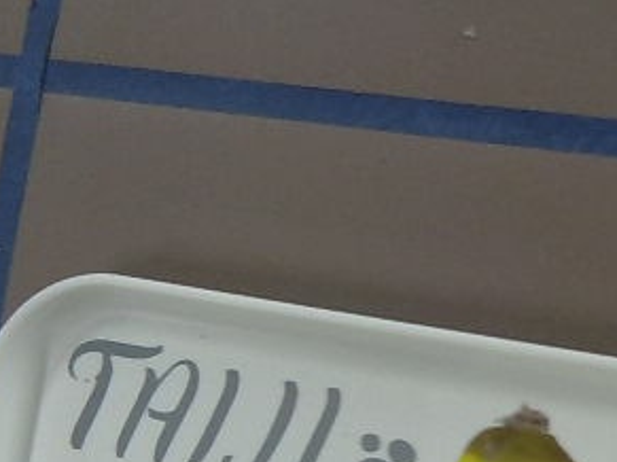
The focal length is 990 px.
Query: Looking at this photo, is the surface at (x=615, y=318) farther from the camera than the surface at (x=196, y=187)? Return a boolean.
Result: false
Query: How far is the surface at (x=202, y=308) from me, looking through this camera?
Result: 26.7 centimeters
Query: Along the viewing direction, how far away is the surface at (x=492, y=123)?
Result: 25.7 centimeters
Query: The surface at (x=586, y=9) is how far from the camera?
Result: 25.4 centimeters
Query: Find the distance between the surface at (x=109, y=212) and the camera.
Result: 29.0 centimeters
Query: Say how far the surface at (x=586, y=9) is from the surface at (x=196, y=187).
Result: 11.6 centimeters
